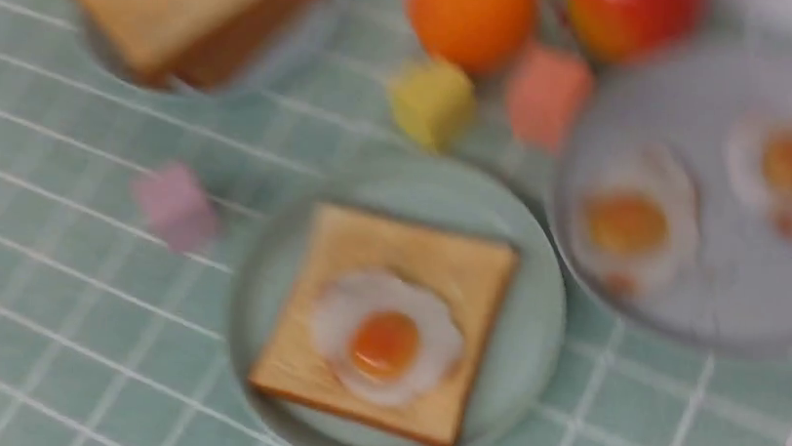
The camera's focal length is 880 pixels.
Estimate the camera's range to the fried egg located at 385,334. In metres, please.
Close to 0.461 m.

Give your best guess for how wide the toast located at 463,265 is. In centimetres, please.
It's about 11.2 cm across.

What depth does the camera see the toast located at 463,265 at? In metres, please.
Close to 0.477 m.

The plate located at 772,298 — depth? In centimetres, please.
45.9 cm from the camera.

